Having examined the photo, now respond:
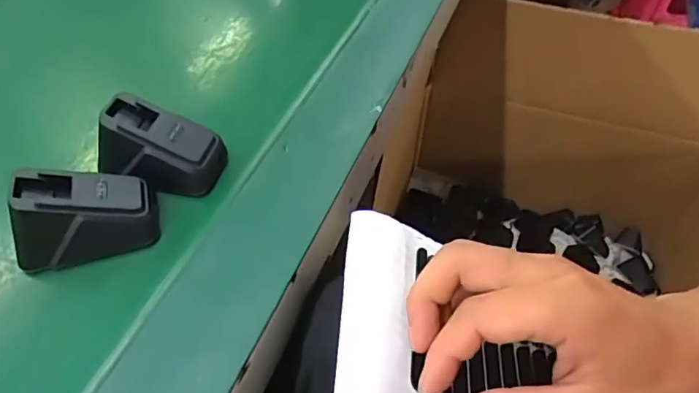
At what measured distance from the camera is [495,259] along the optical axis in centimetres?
23.7

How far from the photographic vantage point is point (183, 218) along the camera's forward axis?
0.976 ft

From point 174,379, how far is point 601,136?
84.1 cm

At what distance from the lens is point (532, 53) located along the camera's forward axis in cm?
78.3

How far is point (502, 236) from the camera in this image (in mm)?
987

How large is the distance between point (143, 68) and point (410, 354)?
1086mm

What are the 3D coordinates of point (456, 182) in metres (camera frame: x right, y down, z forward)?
(0.209, -0.028, 1.026)

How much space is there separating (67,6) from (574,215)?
95.8 cm

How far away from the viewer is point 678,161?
85.9 centimetres

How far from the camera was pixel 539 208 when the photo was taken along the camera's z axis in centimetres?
102.3

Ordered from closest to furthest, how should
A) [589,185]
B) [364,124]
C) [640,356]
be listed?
[640,356] < [364,124] < [589,185]

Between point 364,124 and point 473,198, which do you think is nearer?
point 364,124

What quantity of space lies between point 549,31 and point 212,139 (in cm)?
61.6

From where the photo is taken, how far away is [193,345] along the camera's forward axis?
0.24 metres

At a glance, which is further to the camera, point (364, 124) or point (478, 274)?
point (364, 124)

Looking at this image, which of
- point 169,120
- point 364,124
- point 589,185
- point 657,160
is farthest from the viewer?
point 589,185

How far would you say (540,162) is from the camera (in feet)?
3.14

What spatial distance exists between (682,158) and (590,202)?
173mm

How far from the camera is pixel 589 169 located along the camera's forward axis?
3.086 feet

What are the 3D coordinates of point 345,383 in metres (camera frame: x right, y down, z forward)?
(-0.002, 0.080, 0.225)

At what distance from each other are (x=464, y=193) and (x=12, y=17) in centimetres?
82.3

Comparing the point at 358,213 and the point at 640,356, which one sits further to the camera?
the point at 358,213

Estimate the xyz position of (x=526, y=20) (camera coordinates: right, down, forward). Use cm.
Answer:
(25.2, -25.0, 74.5)
